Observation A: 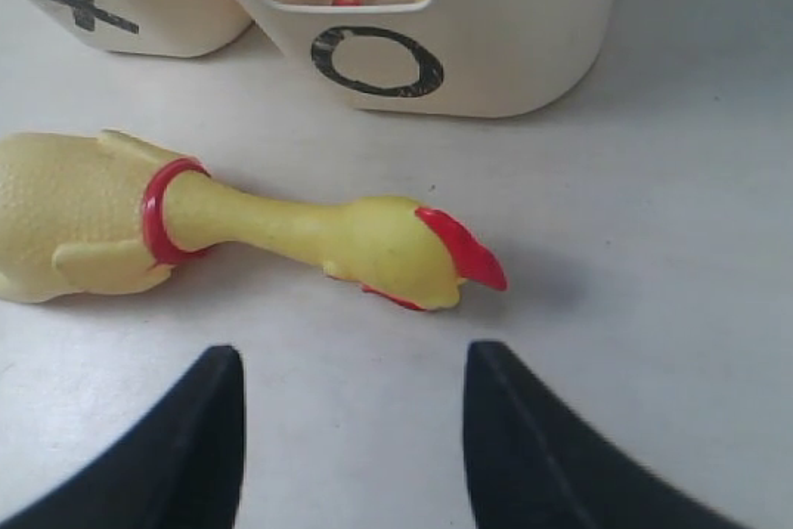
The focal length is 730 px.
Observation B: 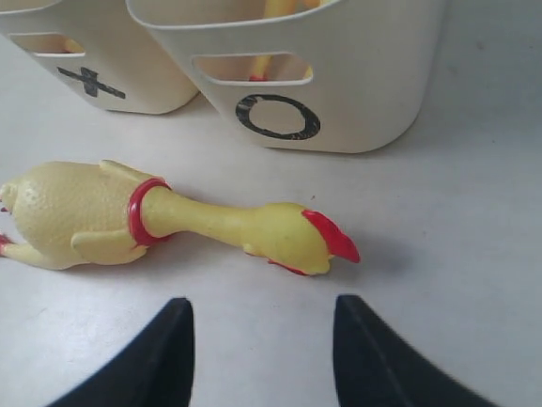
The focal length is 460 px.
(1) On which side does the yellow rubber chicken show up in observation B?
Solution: left
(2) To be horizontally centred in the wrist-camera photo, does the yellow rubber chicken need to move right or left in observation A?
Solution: right
